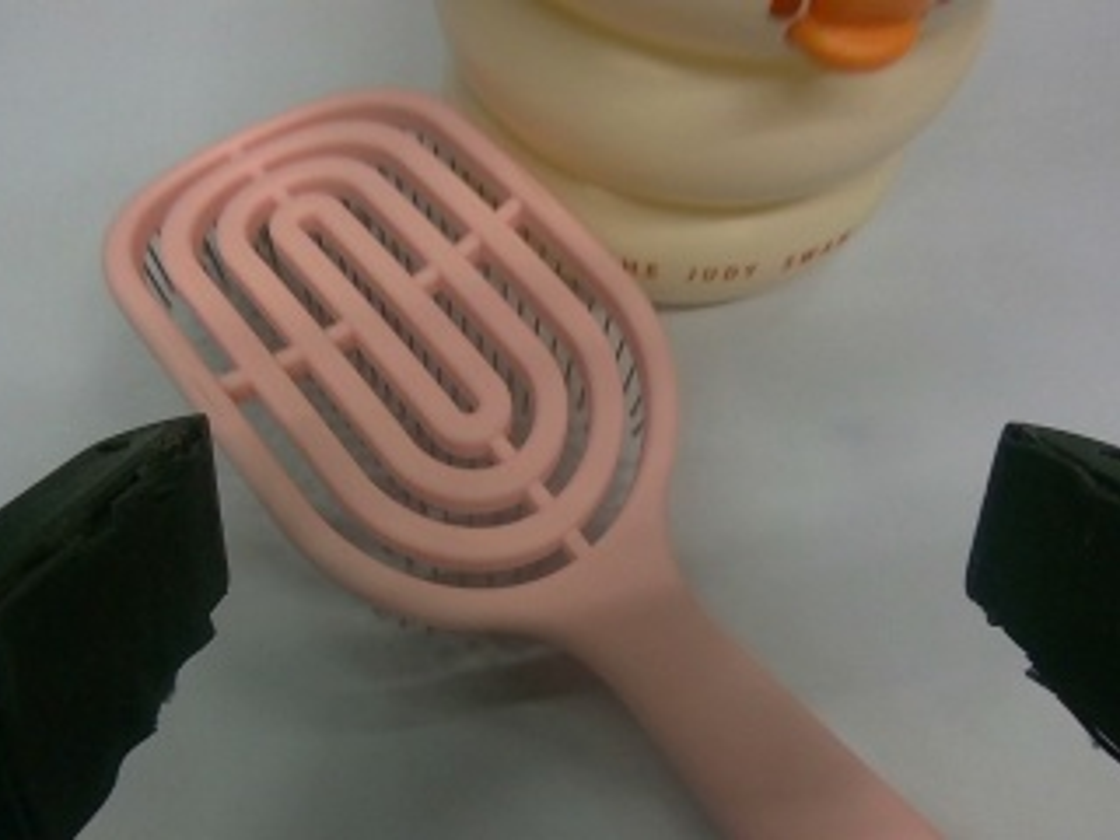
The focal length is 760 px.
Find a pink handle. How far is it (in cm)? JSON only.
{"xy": [778, 778], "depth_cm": 11.1}
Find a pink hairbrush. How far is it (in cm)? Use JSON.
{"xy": [383, 309], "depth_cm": 13.8}
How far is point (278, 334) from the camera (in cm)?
13.1
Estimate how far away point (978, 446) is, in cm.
15.9
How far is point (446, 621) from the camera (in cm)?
11.6
